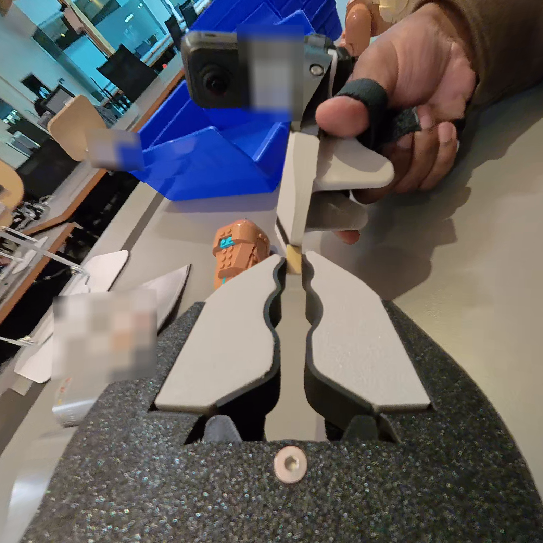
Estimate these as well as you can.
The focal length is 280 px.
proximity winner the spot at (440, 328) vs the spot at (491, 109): the spot at (440, 328)
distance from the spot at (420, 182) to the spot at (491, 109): 118 mm
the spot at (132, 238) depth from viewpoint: 532 mm
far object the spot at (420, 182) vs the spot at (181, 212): the spot at (181, 212)
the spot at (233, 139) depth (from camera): 513 mm
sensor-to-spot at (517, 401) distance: 123 mm
